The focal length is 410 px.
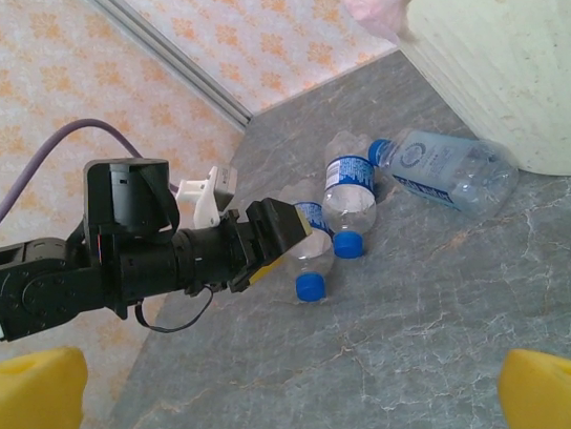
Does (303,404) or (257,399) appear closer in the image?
(303,404)

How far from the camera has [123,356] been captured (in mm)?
757

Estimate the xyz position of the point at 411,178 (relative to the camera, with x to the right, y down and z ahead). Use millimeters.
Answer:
(119, -34, 384)

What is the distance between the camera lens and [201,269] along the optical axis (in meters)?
0.379

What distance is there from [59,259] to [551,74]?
37.0cm

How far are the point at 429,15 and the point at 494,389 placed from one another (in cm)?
25.5

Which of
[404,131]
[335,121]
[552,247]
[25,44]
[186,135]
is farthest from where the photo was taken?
[186,135]

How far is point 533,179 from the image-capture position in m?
0.351

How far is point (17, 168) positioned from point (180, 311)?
35.9 centimetres

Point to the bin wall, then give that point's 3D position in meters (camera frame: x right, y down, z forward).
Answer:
(520, 69), at (0.146, -0.090, 0.251)

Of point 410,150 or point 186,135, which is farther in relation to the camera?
point 186,135

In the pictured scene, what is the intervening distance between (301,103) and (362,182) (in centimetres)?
36.7

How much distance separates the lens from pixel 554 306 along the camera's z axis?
287 millimetres

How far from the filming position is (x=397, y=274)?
0.402 metres

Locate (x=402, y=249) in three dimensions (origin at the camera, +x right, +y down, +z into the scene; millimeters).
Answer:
(119, 36, 415)

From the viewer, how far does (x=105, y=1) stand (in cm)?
78.4

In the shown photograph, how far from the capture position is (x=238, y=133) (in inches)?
38.64

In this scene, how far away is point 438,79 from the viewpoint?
30.6 centimetres
